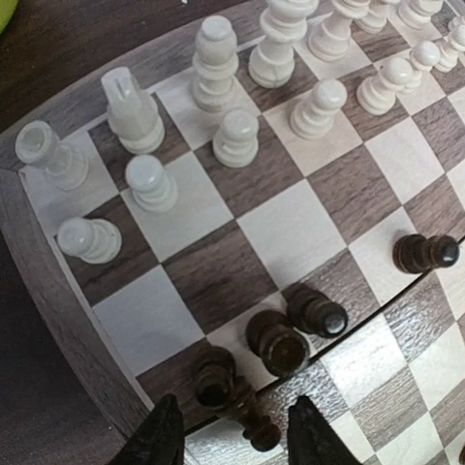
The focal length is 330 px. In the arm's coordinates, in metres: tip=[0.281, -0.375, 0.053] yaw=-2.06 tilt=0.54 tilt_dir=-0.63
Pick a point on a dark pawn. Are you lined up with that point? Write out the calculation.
Dark pawn: at (418, 254)
Spot straight below the gripper: (235, 408)
Offset right in the image ≈ 0.065 m
Offset up in the image ≈ 0.050 m
Image right, in the arm's axes = (cos(yaw), sin(yaw)) = (cos(-2.06), sin(-2.06)) = (-0.470, -0.883)
Image up, in the arm's axes = (-sin(yaw), cos(yaw)) = (0.883, -0.470)
Move = offset right * image right + offset up * image up = 0.065 * (-0.470, -0.883) + 0.050 * (0.883, -0.470) = (0.014, -0.081) m
New position = tip + move = (0.281, -0.375) + (0.014, -0.081) = (0.295, -0.456) m
Distance to move = sqrt(0.014^2 + (-0.081)^2) = 0.082 m
Lined up (within 0.02 m)? 0.082 >= 0.02, so no
